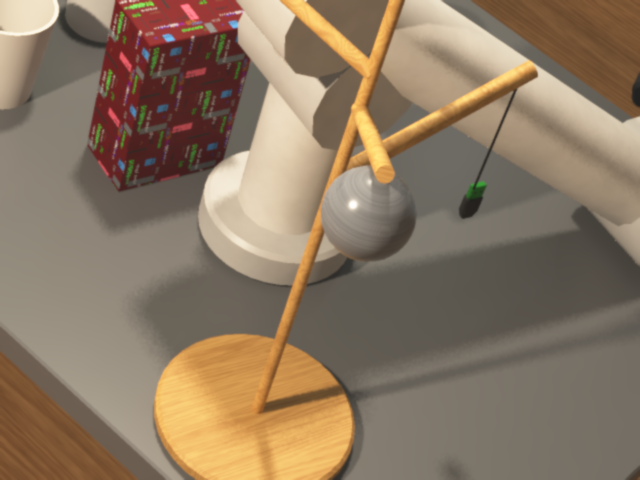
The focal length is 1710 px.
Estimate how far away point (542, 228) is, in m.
1.54
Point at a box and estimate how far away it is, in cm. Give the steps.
Position in the image: (167, 89)
Edge pixels: (99, 80), (237, 107)
Span in the image = sqrt((237 - 99)**2 + (107 - 80)**2) = 141 px
Real span ~ 11.9 cm
Depth = focal length * real span / span in the image = 1710 * 11.9 / 141 = 144.3 cm
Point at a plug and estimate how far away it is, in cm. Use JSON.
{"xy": [472, 200], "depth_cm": 123.4}
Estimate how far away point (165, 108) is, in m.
1.40
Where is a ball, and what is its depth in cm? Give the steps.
Position in the image: (368, 215)
Edge pixels: (323, 200), (413, 229)
Span in the image = sqrt((413 - 323)**2 + (229 - 200)**2) = 95 px
Real span ~ 5.5 cm
Depth = focal length * real span / span in the image = 1710 * 5.5 / 95 = 99.0 cm
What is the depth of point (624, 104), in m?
2.90
